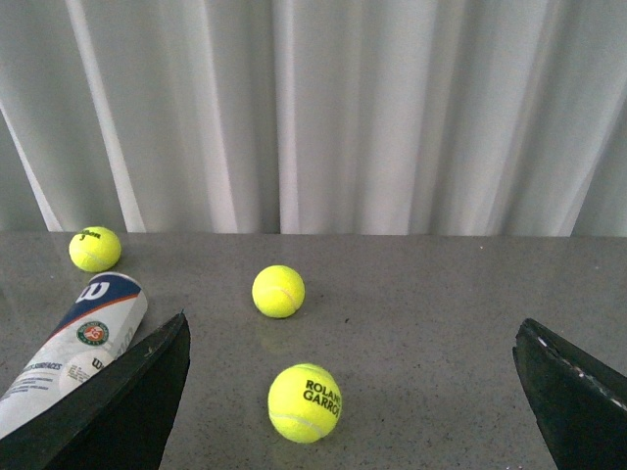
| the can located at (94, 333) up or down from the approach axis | Down |
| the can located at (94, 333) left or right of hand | Left |
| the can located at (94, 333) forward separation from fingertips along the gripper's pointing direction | 22 centimetres |
